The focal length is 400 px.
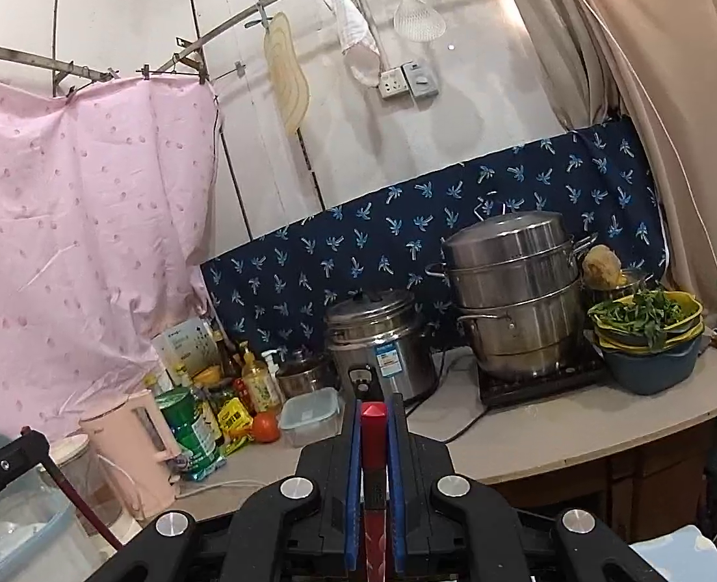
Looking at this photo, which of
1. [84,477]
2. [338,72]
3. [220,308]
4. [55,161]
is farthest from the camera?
[220,308]

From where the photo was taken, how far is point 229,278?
130.7 centimetres

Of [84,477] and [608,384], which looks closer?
[84,477]

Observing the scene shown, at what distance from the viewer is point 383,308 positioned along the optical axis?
0.92 m

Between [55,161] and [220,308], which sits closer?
[55,161]

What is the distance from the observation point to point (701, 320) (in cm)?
55.7

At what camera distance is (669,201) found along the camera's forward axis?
0.80 meters

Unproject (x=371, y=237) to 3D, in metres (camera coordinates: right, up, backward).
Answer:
(0.037, 0.154, -1.151)

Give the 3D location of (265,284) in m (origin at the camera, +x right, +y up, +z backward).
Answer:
(-0.300, 0.023, -1.278)

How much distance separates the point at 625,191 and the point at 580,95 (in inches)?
12.58

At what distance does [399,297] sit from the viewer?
97.0 centimetres

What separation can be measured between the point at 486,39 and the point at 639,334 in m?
1.02

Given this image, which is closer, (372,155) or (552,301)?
(552,301)

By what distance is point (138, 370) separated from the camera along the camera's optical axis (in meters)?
0.98

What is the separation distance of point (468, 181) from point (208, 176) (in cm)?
86.6

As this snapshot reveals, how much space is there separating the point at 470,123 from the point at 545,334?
0.72 metres

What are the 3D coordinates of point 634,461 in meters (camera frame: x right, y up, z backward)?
(0.570, -0.349, -0.636)

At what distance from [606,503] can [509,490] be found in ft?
0.88

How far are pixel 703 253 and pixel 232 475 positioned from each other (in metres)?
1.30

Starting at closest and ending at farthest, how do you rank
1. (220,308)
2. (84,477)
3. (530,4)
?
(84,477)
(530,4)
(220,308)

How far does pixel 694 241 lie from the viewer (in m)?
0.78

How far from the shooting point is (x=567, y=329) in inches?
29.21

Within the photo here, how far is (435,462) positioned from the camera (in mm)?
80
